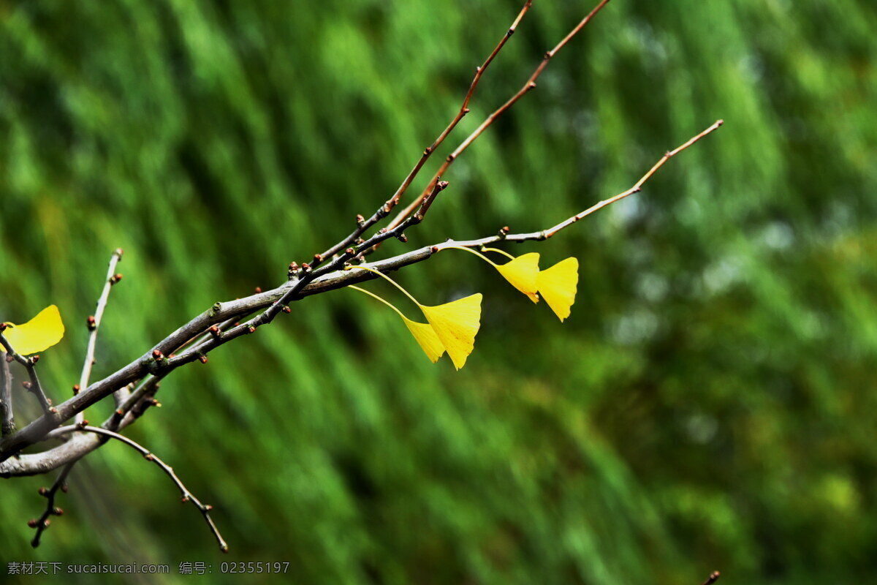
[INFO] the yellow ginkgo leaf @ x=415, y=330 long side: 7.9 centimetres
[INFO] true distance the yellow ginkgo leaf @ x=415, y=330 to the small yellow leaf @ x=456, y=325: 5.0 centimetres
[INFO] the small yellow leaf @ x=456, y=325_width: 4.6 centimetres
